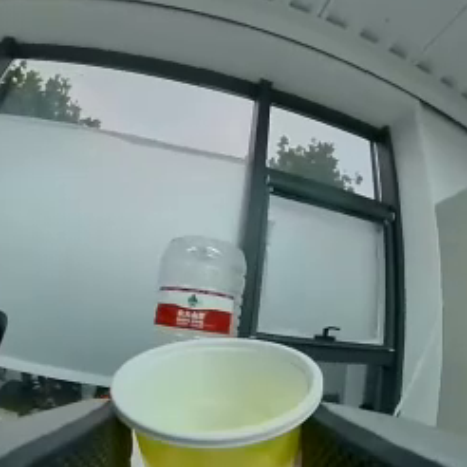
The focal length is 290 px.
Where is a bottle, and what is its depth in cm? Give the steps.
Position in the image: (204, 272)
Endpoints: (160, 285), (241, 293)
Size in the image = √((241 - 160)² + (293 - 285)²) = 81 px
True size ≈ 20.7 cm
Distance = focal length × true size / size in the image = 290 × 20.7 / 81 = 74.1 cm
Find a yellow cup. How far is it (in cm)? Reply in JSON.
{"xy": [217, 412], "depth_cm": 11.1}
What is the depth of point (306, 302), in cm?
134.9
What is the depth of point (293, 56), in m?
1.38
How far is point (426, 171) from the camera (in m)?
1.34
